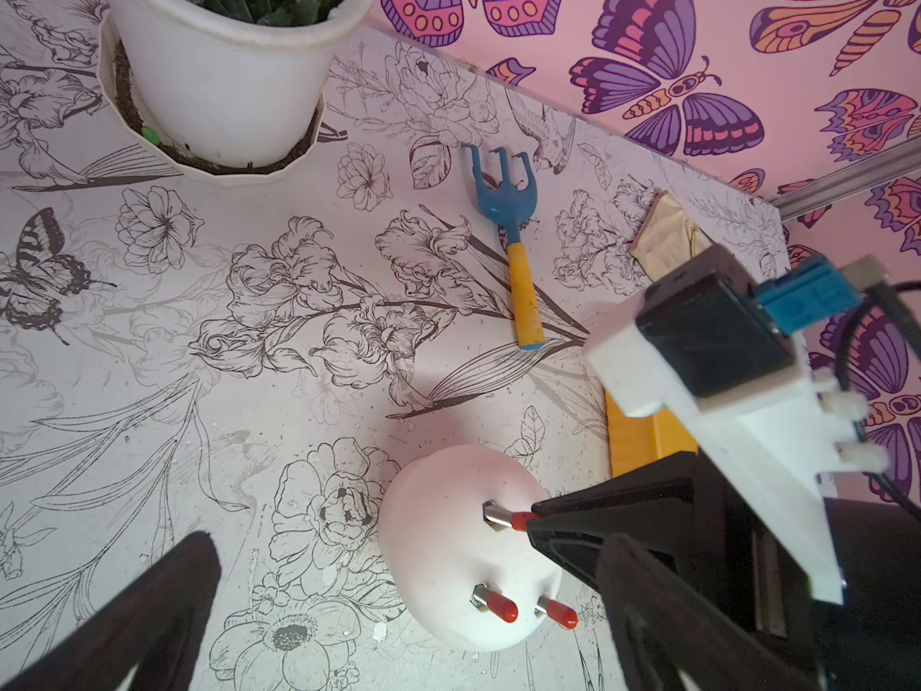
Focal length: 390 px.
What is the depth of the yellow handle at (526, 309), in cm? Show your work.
Actual span ≈ 10.3 cm
Edge pixels: (518, 243), (532, 349)
Apparent span = √((532 − 518)² + (349 − 243)²) = 107 px
Distance = focal length × actual span ÷ apparent span = 390 × 10.3 ÷ 107 = 37.5 cm
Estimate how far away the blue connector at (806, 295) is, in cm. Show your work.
Actual span ≈ 1.4 cm
Edge pixels: (793, 271), (820, 320)
Apparent span = √((820 − 793)² + (320 − 271)²) = 56 px
Distance = focal length × actual span ÷ apparent span = 390 × 1.4 ÷ 56 = 9.8 cm
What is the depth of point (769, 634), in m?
0.115
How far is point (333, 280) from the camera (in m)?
0.336
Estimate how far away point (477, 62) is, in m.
0.476
